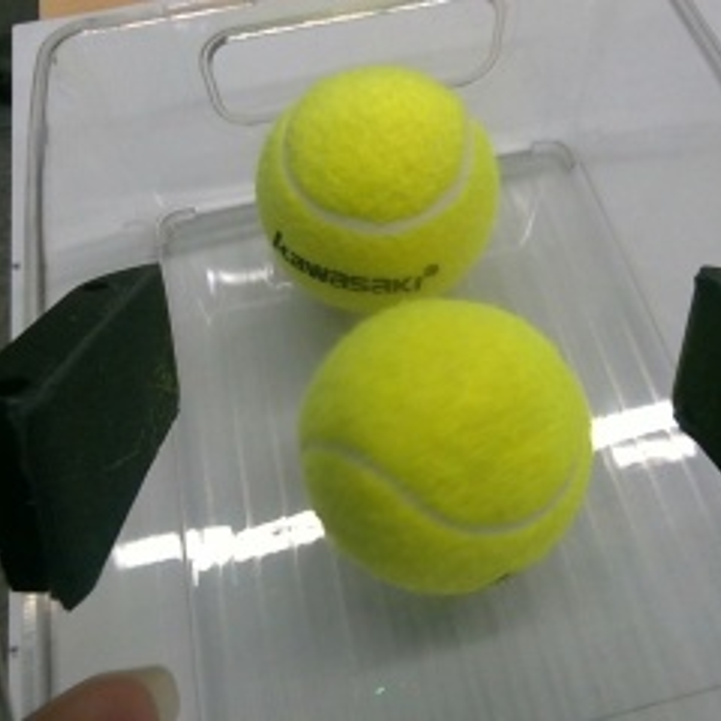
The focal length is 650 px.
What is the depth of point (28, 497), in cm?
7.0
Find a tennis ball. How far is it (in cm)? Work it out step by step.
Location: (443, 413)
Endpoints: (444, 301), (444, 593)
Apparent size = 593 - 301 = 292 px
Physical size ≈ 6.3 cm
Distance from the camera = focal length * physical size / apparent size = 650 * 6.3 / 292 = 14.0 cm
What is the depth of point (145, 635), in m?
0.17
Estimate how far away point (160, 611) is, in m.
0.17
